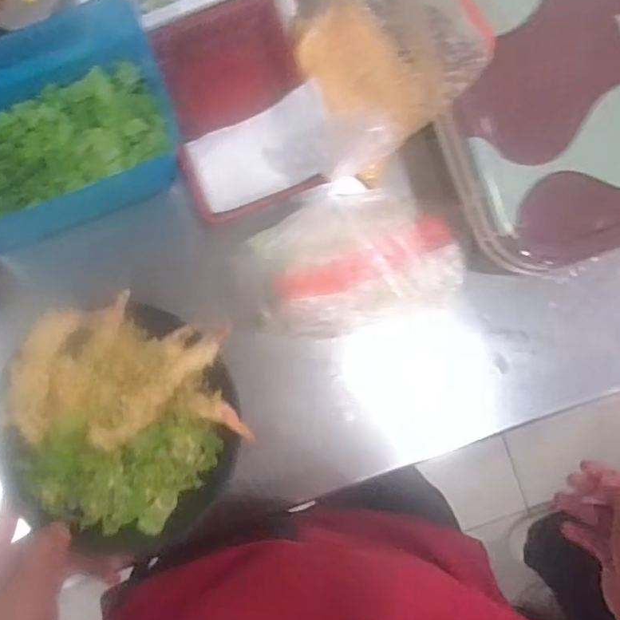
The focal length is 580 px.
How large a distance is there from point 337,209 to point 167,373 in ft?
0.609

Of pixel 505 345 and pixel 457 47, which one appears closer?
pixel 457 47

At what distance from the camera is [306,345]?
54.1 cm

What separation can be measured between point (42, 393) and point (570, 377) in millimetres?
480

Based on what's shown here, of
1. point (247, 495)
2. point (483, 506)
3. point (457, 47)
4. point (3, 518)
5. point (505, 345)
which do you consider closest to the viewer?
point (3, 518)

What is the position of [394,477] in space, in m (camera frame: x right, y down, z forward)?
(0.092, 0.190, 0.660)

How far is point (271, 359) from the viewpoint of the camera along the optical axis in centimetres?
54.1

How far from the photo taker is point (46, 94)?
0.497 meters

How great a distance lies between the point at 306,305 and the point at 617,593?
0.345 meters

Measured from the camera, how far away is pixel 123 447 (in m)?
0.413

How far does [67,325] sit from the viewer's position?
405 millimetres

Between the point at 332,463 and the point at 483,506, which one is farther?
the point at 483,506

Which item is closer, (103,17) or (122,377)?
(122,377)

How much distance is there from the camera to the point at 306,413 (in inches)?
21.22

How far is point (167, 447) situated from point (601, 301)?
1.369 feet

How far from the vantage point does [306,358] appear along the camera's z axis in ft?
1.780

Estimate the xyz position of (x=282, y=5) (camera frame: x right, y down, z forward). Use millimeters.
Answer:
(-29, -260, 536)

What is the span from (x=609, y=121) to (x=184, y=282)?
1.191 feet

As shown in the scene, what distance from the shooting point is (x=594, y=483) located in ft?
1.870

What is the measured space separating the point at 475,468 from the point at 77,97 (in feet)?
3.823

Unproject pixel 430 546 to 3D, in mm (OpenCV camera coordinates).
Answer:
(108, 218, 537)

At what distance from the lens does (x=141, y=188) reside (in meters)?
0.515

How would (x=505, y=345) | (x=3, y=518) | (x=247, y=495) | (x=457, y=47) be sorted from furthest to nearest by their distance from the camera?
(x=505, y=345) > (x=247, y=495) > (x=457, y=47) > (x=3, y=518)
